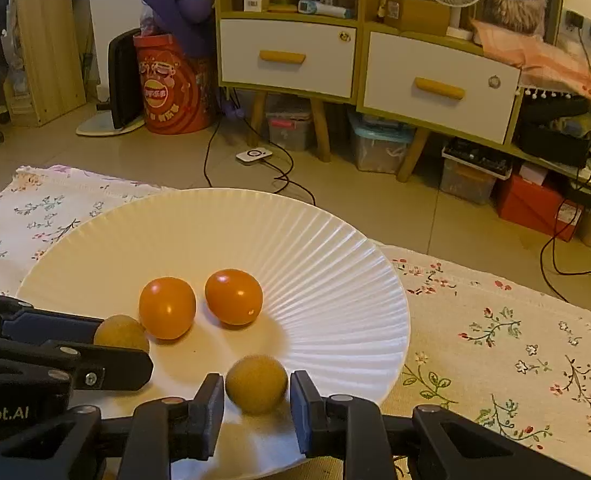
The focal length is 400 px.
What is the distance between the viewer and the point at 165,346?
0.677ft

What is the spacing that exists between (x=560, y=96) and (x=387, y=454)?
0.969 metres

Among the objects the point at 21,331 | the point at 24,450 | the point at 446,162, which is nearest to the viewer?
the point at 24,450

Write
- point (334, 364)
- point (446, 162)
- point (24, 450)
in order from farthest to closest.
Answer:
point (446, 162) > point (334, 364) > point (24, 450)

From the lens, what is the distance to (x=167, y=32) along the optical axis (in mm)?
1046

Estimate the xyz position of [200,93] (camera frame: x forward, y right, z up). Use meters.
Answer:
(1.214, -0.295, 0.482)

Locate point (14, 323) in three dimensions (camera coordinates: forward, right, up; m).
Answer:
(0.137, -0.119, -0.032)

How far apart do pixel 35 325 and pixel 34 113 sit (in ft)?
5.469

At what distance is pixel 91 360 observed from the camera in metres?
0.129

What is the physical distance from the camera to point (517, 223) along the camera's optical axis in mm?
945

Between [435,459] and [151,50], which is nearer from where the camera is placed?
[435,459]

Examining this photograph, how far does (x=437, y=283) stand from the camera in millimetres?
267

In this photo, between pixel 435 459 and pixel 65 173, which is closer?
pixel 435 459

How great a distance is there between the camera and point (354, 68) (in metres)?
0.904

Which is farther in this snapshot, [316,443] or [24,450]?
[316,443]

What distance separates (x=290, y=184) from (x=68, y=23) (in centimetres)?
129.1

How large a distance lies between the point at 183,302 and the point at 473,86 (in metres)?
0.866

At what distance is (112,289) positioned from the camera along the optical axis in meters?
0.221

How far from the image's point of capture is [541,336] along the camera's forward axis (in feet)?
0.763

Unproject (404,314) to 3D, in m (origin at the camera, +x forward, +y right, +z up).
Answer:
(0.191, 0.054, -0.036)

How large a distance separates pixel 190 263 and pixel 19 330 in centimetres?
12.5

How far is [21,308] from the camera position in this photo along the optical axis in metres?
0.144

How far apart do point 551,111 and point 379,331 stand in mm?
863
